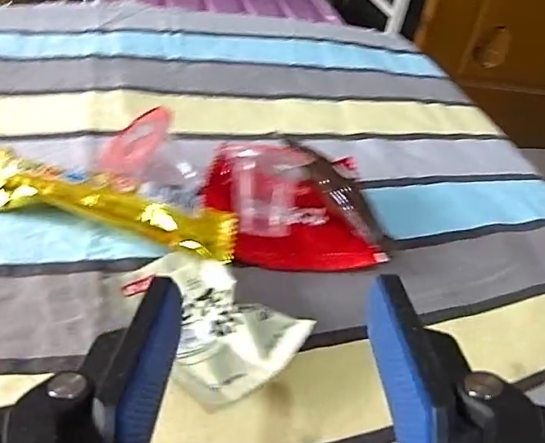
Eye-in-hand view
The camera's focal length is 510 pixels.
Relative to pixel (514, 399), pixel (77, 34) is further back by 12 in.
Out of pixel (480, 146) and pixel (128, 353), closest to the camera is pixel (128, 353).
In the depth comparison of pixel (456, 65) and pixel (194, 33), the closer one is pixel (194, 33).
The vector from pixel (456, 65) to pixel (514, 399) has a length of 50 in.
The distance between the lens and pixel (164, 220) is 9 in.
